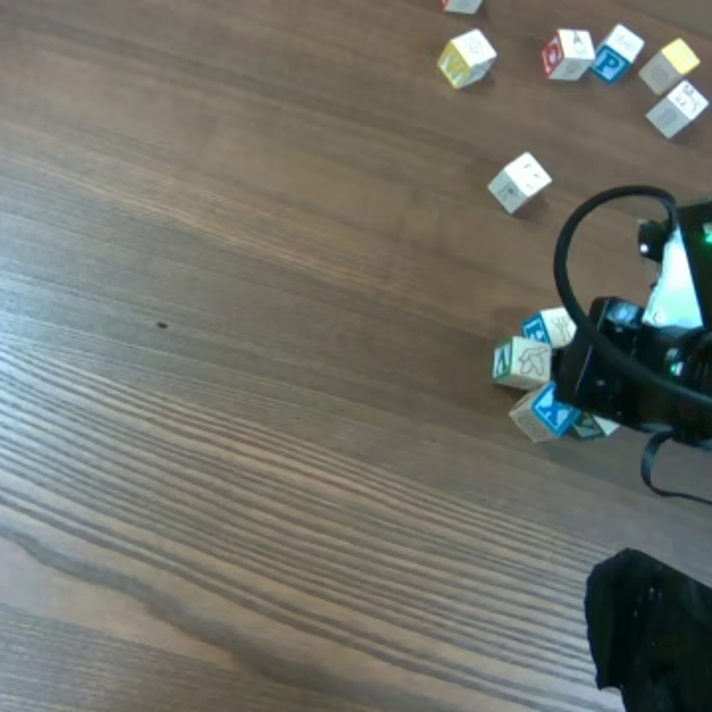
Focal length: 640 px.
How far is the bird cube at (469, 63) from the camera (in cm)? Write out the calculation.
Actual size ≈ 3.8 cm
Edge pixels: (457, 37), (478, 80)
Size in pixels = √((478 - 457)² + (80 - 37)²) = 48 px
Distance = focal length × actual size / size in pixels = 640 × 3.8 / 48 = 50.7 cm
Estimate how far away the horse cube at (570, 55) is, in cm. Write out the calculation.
Actual size ≈ 4.2 cm
Edge pixels: (542, 55), (594, 55)
Size in pixels = 594 - 542 = 52 px
Distance = focal length × actual size / size in pixels = 640 × 4.2 / 52 = 51.7 cm
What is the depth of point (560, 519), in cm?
45.8
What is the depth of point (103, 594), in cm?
39.2
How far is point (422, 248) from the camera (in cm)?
49.8
